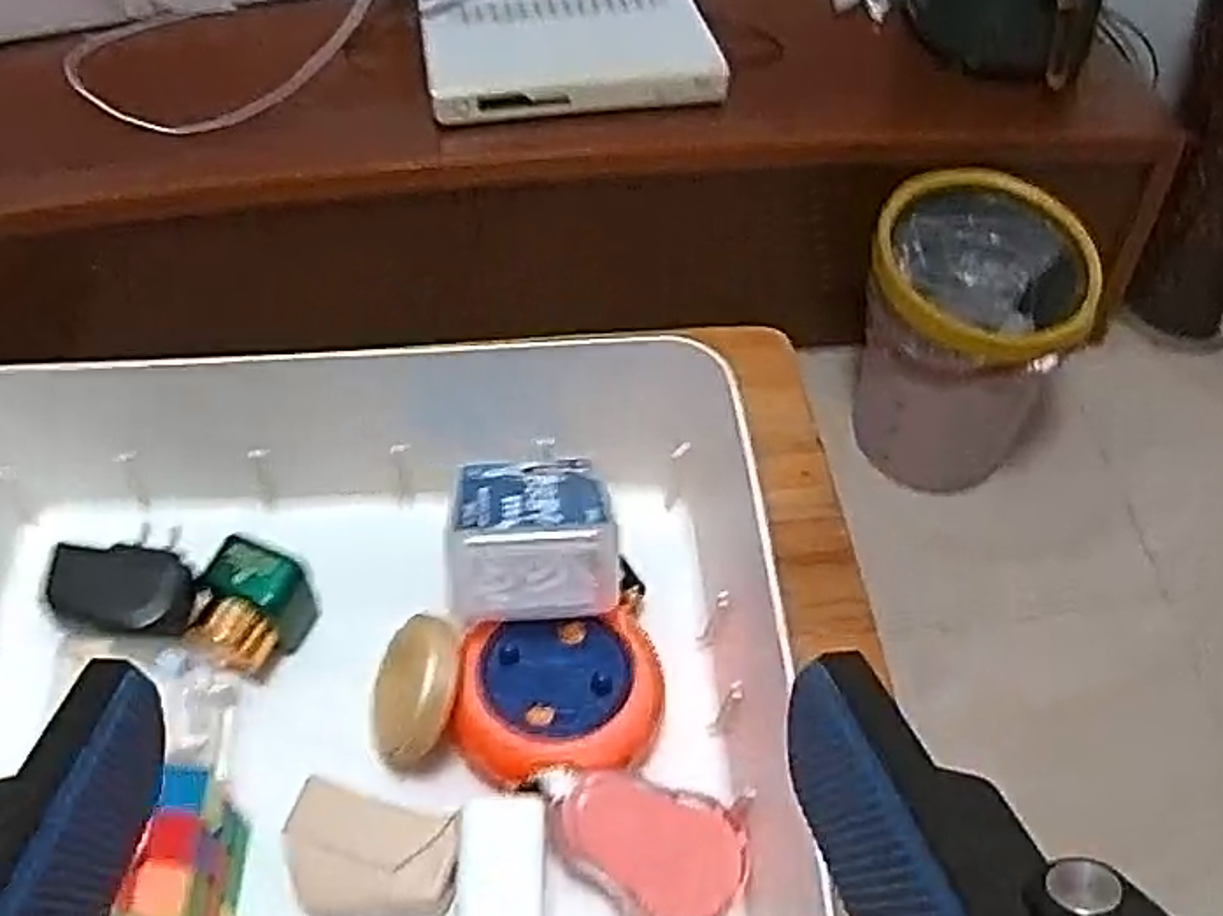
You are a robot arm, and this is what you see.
What's the distance to the yellow-rimmed waste bucket from the camera position (millimeters)?

The camera is separated from the yellow-rimmed waste bucket by 1070 millimeters.

For my lab report, what is the width of the orange round toy (millimeters)?

Measured across, the orange round toy comes to 71 millimeters.

How far does the orange round toy at (574, 688) sit from the yellow-rimmed waste bucket at (985, 293) (millimeters)?

Measured point to point, the yellow-rimmed waste bucket at (985, 293) and the orange round toy at (574, 688) are 897 millimeters apart.

